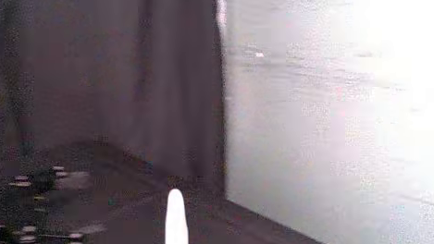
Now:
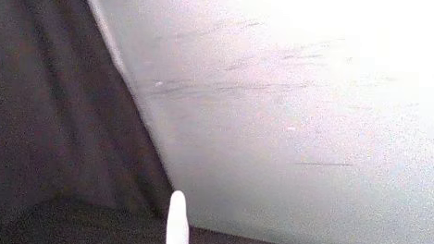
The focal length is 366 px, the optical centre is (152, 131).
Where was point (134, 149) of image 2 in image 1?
[201, 121]
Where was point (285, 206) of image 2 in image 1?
[361, 243]
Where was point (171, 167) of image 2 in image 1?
[233, 157]
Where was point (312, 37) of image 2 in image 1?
out of view
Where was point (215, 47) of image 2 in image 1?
[352, 24]
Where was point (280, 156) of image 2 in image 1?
[383, 181]
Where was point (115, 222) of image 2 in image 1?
[165, 184]
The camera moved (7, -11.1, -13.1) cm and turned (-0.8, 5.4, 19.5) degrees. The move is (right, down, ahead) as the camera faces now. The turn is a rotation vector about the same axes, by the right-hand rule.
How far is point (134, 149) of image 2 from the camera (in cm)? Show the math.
Match in image 1: (201, 121)
Lens distortion: small
Corrected for the turn = (201, 121) rotated by (0.8, -5.4, -19.5) degrees = (160, 106)
Parallax in y = 106 - 149 = -43 px
Pixels from centre = 106 - 131 = -25 px
Depth = (focal length * move down - pixels from centre * move ahead) / parallax = (366 * (-11.1) - (-25) * (-13.1)) / (-43) = (-4062.6 - 327.5) / (-43) = -4390.1 / (-43) = 102.1 cm
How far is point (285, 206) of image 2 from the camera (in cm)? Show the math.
Match in image 1: (361, 243)
Lens distortion: small
Corrected for the turn = (361, 243) rotated by (0.8, -5.4, -19.5) degrees = (340, 166)
Parallax in x = 340 - 285 = 55 px
Pixels from centre = 340 - 152 = 188 px
Depth = (focal length * move right - pixels from centre * move ahead) / parallax = (366 * 7 - 188 * (-13.1)) / 55 = (2562 - (-2462.8)) / 55 = 5024.8 / 55 = 91.4 cm
